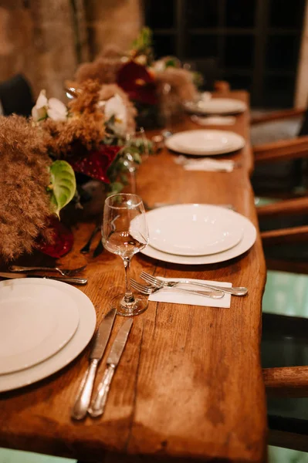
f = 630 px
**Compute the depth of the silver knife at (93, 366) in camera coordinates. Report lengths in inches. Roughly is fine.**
Roughly 38 in

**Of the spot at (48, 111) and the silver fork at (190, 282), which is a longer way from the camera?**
The spot at (48, 111)

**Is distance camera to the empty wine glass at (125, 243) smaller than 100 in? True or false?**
True

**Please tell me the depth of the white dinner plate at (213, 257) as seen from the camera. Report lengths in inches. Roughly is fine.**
Roughly 47 in

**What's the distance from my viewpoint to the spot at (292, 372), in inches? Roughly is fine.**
Roughly 43 in

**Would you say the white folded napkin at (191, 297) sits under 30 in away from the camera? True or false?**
False

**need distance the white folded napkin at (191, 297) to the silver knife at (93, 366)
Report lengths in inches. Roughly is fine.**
Roughly 9 in

